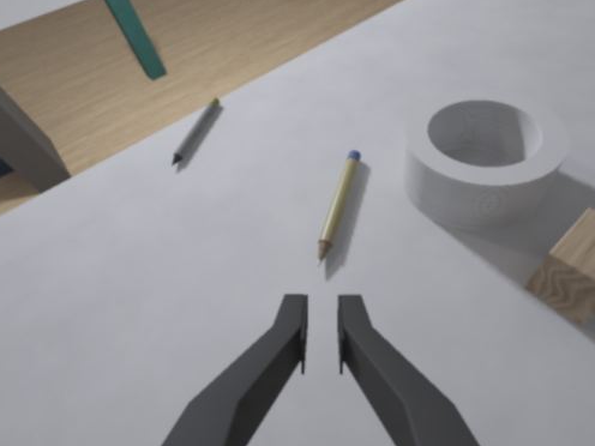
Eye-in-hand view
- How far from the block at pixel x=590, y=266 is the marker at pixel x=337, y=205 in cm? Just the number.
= 15.9
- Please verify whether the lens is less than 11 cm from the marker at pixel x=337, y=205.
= no
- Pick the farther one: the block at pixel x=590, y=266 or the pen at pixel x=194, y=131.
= pen
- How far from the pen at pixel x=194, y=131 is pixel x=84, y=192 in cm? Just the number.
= 12.0
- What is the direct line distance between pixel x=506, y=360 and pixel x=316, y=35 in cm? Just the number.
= 249.6
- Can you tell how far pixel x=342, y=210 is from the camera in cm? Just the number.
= 25.9
